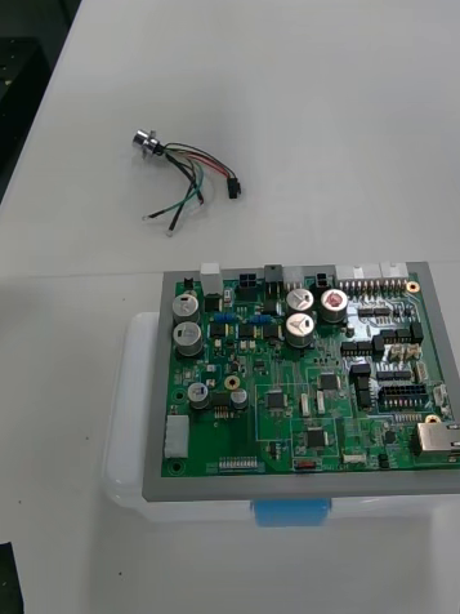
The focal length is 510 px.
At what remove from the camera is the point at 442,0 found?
90.7 centimetres

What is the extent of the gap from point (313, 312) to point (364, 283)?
0.137 feet

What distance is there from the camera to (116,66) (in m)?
0.843

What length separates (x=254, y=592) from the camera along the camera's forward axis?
378 mm

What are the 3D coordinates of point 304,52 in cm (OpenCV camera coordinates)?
(12.3, -41.7, 82.6)

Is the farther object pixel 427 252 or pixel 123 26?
pixel 123 26

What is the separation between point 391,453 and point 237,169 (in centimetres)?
46.7

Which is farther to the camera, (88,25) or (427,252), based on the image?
(88,25)

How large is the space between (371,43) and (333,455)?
30.57 inches

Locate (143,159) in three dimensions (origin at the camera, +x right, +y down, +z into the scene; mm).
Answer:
(-116, -199, 689)

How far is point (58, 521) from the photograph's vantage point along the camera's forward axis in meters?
0.410

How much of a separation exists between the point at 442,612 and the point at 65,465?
32.0 centimetres

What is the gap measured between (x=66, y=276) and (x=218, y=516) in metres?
0.313

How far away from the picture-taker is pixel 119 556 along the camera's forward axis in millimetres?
399

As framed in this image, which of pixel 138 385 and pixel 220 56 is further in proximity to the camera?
pixel 220 56

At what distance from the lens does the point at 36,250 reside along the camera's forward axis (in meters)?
0.598

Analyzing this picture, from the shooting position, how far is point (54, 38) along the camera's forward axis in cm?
251.6

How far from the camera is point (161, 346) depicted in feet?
1.104

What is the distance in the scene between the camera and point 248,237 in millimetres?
586

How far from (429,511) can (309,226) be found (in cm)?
32.9

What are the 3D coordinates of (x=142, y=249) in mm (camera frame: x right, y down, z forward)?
(-100, -66, 586)

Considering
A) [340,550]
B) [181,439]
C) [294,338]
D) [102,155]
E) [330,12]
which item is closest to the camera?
[181,439]

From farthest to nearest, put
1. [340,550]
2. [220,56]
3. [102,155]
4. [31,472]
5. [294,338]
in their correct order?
[220,56]
[102,155]
[31,472]
[340,550]
[294,338]
